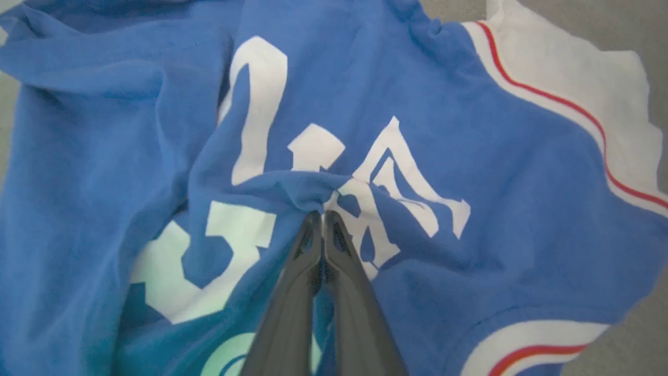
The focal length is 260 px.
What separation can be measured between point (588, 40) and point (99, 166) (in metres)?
0.299

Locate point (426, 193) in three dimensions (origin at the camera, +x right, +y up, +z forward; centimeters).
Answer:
(4.4, -0.6, 12.2)

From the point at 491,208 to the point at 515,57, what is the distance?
10.3cm

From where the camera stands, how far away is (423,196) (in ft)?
0.400

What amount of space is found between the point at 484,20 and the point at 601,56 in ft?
0.262

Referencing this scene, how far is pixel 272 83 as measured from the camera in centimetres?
12.7

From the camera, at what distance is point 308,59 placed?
0.449 feet

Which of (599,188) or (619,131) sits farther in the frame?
(619,131)

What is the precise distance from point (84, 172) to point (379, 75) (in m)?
0.150

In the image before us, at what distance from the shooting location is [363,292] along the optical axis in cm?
6.6

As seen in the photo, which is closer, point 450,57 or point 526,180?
point 526,180

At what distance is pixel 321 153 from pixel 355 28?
8.2 centimetres

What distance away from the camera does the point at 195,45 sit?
0.137m

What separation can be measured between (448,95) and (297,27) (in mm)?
92

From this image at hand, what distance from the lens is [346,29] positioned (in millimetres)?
148

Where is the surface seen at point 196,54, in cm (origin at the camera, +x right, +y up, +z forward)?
(-7.3, 6.8, 13.5)

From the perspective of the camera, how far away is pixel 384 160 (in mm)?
127

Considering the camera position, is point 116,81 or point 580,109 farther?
point 580,109

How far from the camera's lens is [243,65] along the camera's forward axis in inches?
5.12

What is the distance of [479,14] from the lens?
18.0 cm

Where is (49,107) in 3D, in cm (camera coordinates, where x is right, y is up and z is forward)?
(-13.7, 3.6, 11.7)
